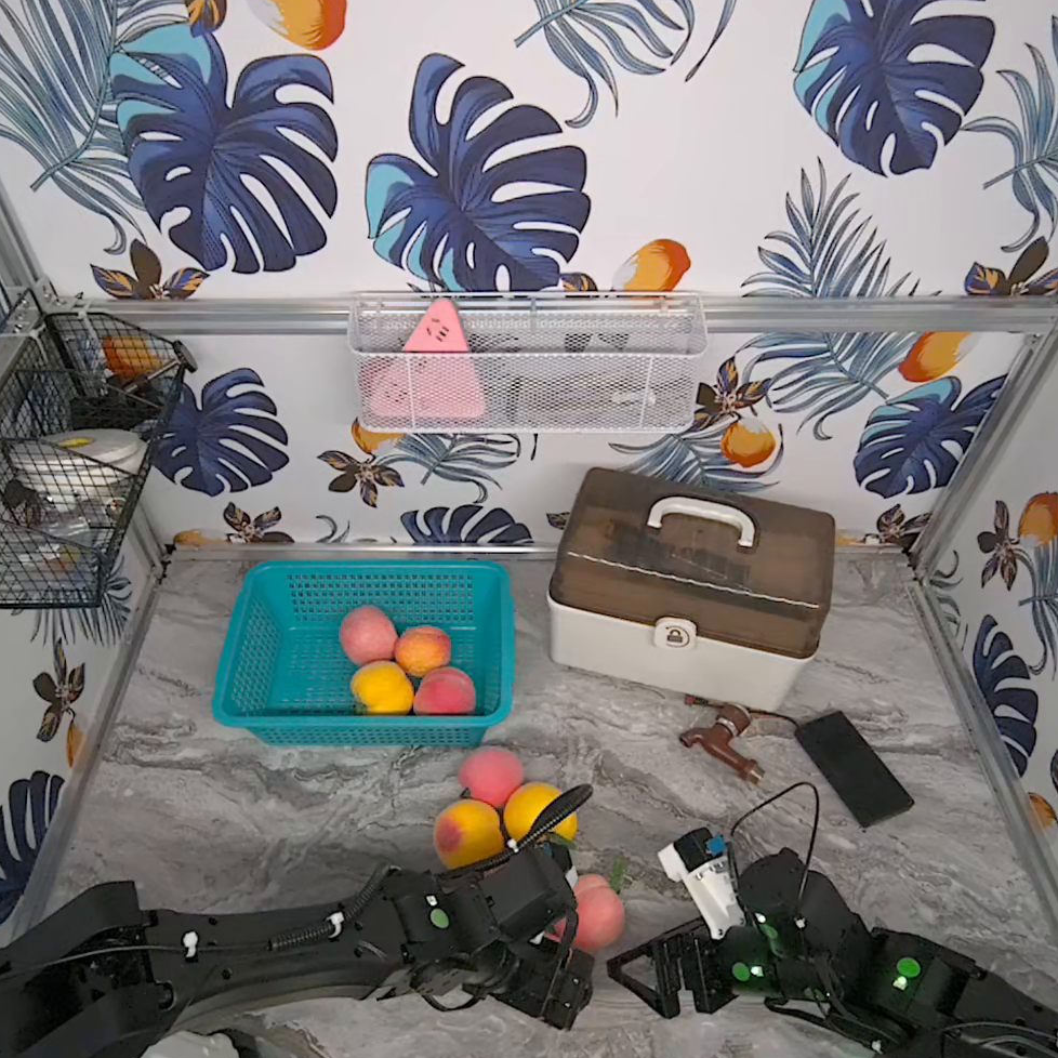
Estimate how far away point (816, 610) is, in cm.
91.6
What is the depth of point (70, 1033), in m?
0.42
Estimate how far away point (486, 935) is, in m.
0.62
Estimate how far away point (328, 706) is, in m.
1.06
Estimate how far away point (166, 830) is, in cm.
95.5
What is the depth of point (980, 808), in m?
0.98
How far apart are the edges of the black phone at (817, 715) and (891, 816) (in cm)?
14.5
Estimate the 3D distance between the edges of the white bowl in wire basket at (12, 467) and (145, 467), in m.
0.13
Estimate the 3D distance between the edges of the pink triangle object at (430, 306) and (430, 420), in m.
0.12
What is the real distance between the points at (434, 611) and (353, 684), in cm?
17.8
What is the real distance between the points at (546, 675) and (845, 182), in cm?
65.6
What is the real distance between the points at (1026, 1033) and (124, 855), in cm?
88.0
